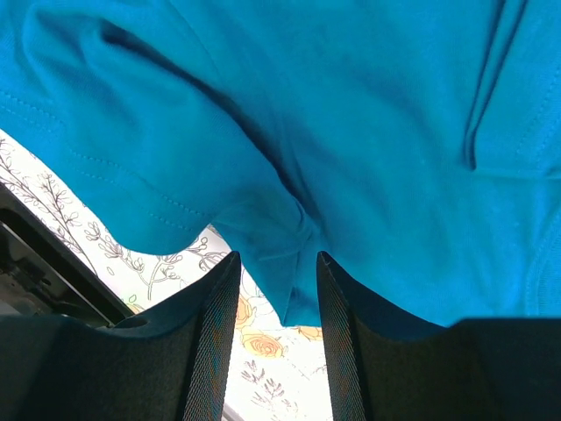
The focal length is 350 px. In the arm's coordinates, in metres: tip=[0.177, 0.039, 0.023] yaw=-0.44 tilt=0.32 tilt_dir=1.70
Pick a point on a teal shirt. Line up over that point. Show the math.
Teal shirt: pixel (382, 135)
Going straight down, the gripper lands at: (280, 248)
Gap right in the image ≈ 0.036 m
Gap up in the image ≈ 0.055 m
Image right, in the arm's axes = (cos(yaw), sin(yaw)) = (cos(-0.44), sin(-0.44)) = (0.905, -0.426)
Image up, in the arm's axes = (-sin(yaw), cos(yaw)) = (0.426, 0.905)
Move = gap right × image right + gap up × image up = 0.036 × (0.905, -0.426) + 0.055 × (0.426, 0.905) = (0.056, 0.034) m
New position = tip + move = (0.177, 0.039) + (0.056, 0.034) = (0.233, 0.073) m
Distance to move = √(0.056² + 0.034²) = 0.066 m
Lined up before moving (within 0.02 m)? 0.066 ≥ 0.02, so no
